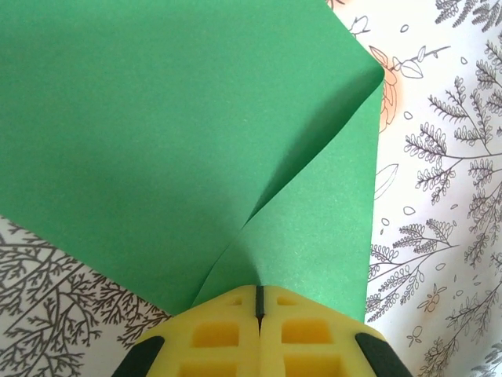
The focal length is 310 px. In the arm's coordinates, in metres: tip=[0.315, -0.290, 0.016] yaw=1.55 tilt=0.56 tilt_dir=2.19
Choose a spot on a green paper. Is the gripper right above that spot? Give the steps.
Green paper: pixel (158, 118)
Where the gripper would land: (258, 299)
Offset right in the picture ≈ -0.027 m
Offset up in the picture ≈ 0.054 m
Picture right, in the arm's axes = (cos(yaw), sin(yaw)) = (cos(1.55), sin(1.55)) = (0.021, 1.000)
Picture up, in the arm's axes = (-sin(yaw), cos(yaw)) = (-1.000, 0.021)
Move = offset right × picture right + offset up × picture up = -0.027 × (0.021, 1.000) + 0.054 × (-1.000, 0.021) = (-0.055, -0.026) m
Goal = tip + move = (0.315, -0.290) + (-0.055, -0.026) = (0.260, -0.316) m
Distance to move = √((-0.055)² + (-0.026)²) = 0.061 m
Lined up (within 0.02 m)? 0.061 ≥ 0.02, so no
